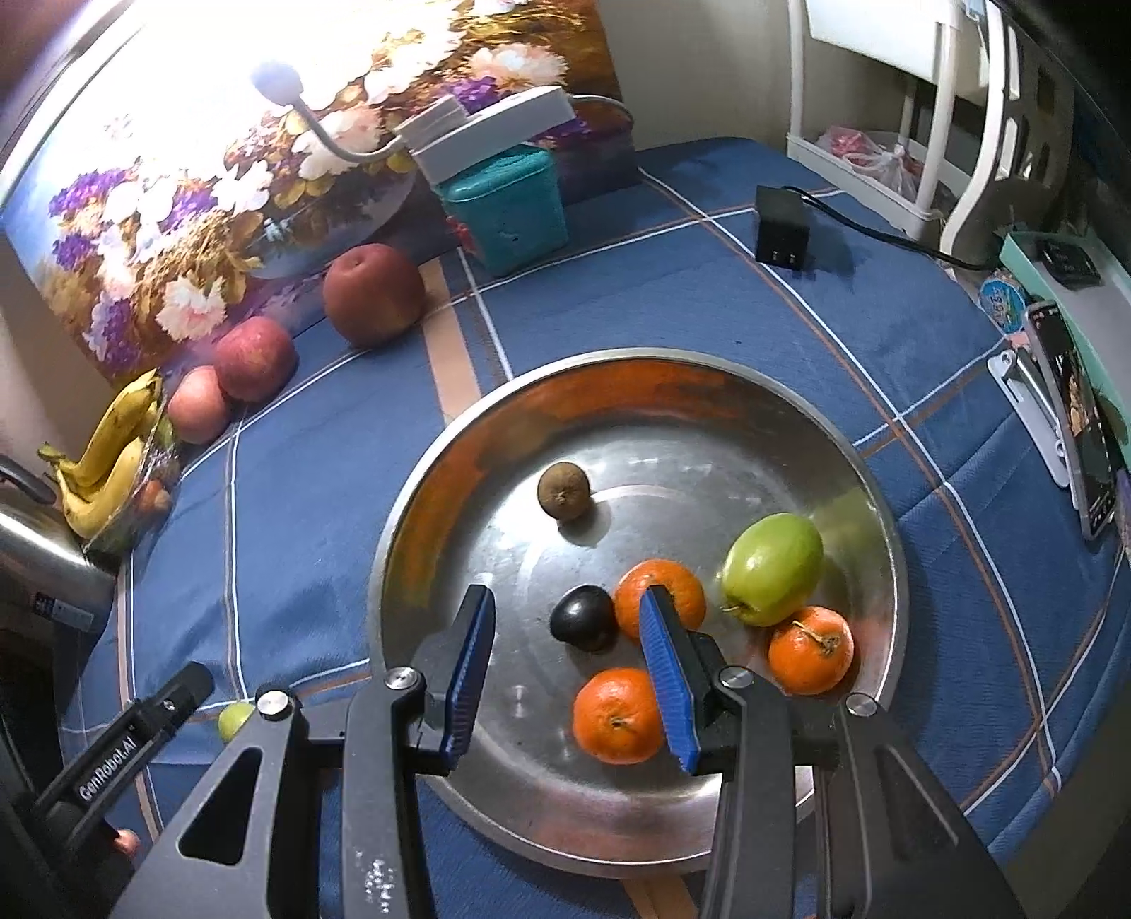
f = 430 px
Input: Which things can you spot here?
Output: Gripper, metal tray, assorted fruit, bananas, flower picture, lamp, teal container, power adapter, phone, white rack
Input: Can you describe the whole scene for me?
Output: A black gripper with blue pads reaches over a round metal tray holding several pieces of fruit on a blue cloth with white and brown lines. More fruit sits off to the left in front of a colorful flower picture, with a teal container and a white lamp nearby. On the right are a black power adapter, a phone and a white rack.
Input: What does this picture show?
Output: It shows a robotic-style gripper held above a shiny metal tray of fruit on a table covered with a blue cloth.
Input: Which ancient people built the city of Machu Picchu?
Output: The Inca built Machu Picchu in the 15th century.
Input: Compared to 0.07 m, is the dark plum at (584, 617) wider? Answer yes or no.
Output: no
